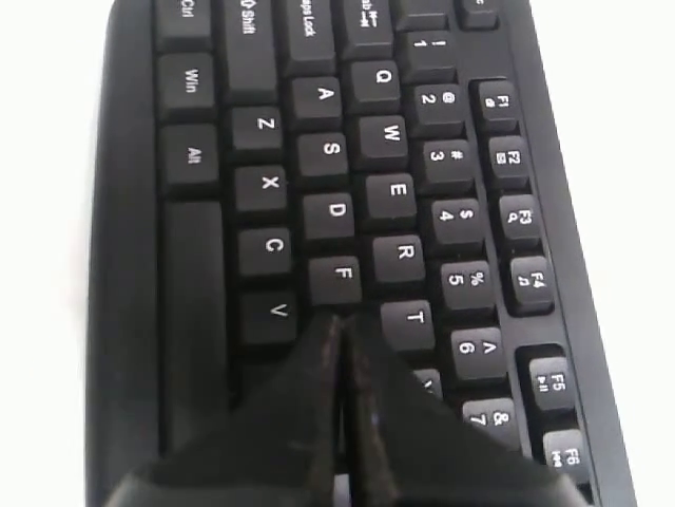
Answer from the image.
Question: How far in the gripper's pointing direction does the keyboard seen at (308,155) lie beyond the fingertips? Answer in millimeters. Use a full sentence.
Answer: In the gripper's forward direction, the gap from the tips to the keyboard seen at (308,155) measures 52 mm.

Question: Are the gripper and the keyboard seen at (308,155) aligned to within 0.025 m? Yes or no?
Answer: No.

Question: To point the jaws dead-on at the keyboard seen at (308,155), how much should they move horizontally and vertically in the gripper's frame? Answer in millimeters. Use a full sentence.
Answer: The alignment correction needed for the keyboard seen at (308,155) in the gripper's frame is 9 mm to the left and 41 mm up.

